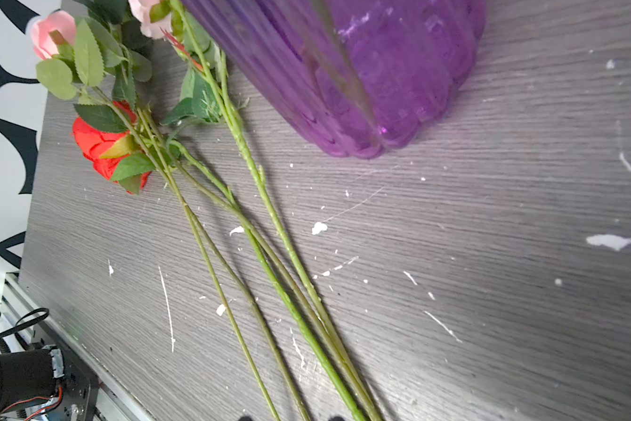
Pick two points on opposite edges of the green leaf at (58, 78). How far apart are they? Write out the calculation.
Real size ≈ 4.9 cm
Endpoints: (40, 61), (75, 94)
Size in pixels = sqrt((75 - 40)^2 + (94 - 61)^2) = 48 px
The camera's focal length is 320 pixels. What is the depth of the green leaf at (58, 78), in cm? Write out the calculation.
Depth = focal length * real size / size in pixels = 320 * 4.9 / 48 = 32.7 cm
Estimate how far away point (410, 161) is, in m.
0.178
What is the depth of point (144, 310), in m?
0.321
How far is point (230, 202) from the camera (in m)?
0.259
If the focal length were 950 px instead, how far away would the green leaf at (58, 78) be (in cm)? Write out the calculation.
Depth = focal length * real size / size in pixels = 950 * 4.9 / 48 = 97.0 cm
